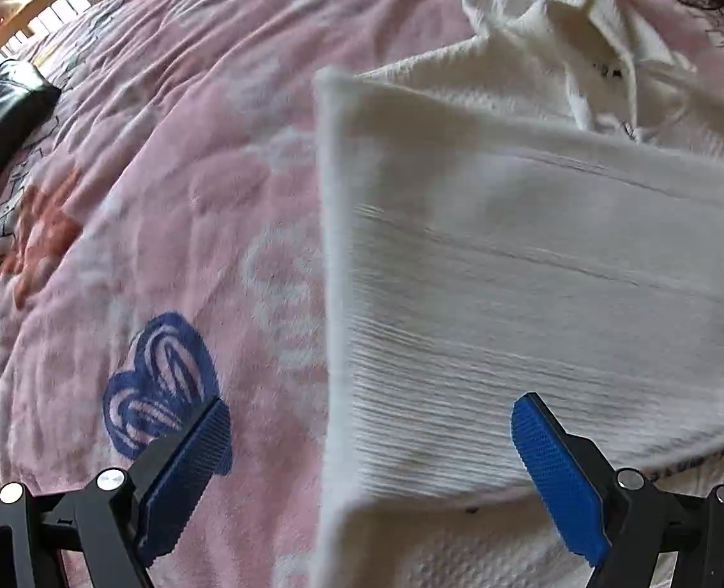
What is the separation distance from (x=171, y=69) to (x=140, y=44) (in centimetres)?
11.5

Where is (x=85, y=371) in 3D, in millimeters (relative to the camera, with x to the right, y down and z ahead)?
(-232, 63, 272)

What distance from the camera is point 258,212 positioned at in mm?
281

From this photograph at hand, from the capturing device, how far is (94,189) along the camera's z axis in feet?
1.056

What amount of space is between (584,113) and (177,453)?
331 mm

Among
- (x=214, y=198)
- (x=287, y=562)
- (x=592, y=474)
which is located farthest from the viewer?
(x=214, y=198)

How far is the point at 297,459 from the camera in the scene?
230 mm

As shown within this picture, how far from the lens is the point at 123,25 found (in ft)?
1.404

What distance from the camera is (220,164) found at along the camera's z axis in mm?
301

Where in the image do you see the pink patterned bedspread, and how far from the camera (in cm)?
(159, 201), 30.2 cm

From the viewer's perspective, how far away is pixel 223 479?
23.4 cm

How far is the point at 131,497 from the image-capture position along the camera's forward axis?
0.216 ft

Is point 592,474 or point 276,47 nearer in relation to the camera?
point 592,474

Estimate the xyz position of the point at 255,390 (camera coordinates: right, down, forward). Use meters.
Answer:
(-0.069, 0.062, 0.245)

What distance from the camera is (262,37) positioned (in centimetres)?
34.5

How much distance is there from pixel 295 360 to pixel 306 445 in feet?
0.176

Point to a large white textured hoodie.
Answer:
(586, 226)

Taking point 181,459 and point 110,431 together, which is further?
point 110,431

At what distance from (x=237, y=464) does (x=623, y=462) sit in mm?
229
